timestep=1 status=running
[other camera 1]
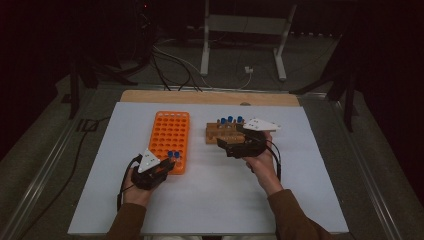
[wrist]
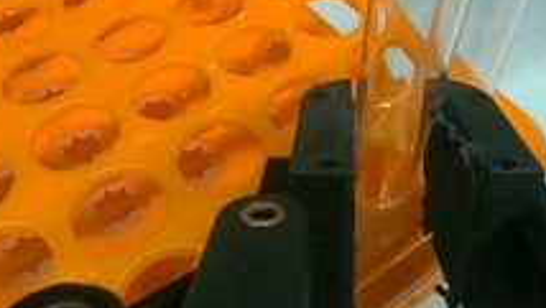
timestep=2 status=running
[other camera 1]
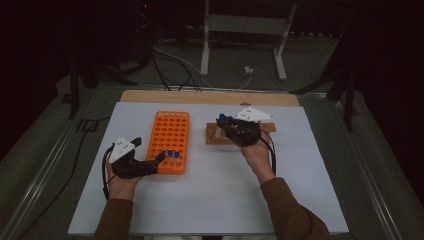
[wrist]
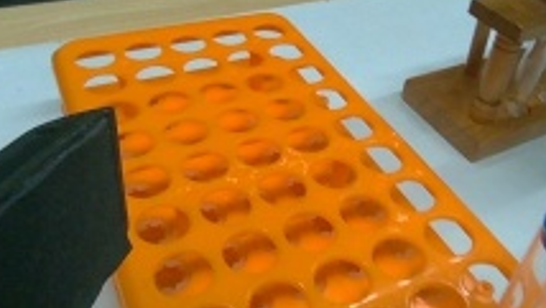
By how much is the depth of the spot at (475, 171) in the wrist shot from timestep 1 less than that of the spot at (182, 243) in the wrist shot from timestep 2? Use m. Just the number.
0.118
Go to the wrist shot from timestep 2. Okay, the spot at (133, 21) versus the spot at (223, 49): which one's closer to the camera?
spot at (223, 49)
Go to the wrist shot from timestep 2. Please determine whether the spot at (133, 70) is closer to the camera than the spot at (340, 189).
No
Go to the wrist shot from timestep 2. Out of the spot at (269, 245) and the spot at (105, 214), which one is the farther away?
spot at (269, 245)
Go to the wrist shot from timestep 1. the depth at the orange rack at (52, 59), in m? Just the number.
0.141
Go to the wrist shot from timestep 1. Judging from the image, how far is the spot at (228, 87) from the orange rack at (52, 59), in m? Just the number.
0.046
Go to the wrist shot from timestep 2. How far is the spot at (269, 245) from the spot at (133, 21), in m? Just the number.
0.296
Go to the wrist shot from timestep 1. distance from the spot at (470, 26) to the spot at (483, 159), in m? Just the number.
0.021
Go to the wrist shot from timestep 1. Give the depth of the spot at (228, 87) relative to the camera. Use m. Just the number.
0.129
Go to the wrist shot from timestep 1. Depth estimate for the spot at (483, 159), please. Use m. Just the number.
0.072
